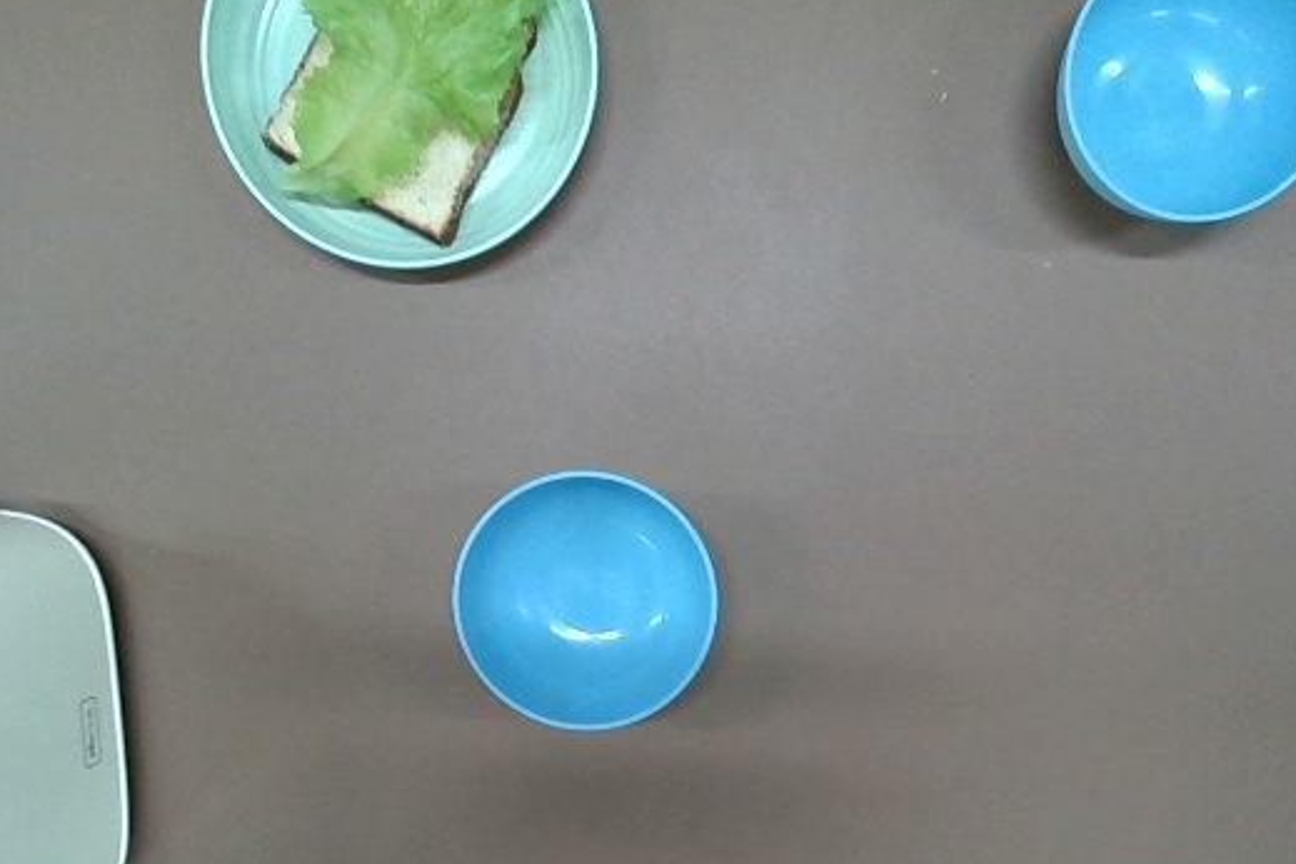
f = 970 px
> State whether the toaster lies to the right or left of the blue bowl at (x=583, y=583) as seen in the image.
left
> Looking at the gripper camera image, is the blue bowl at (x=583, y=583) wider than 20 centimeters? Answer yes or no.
No
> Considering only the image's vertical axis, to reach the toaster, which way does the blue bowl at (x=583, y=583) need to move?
down
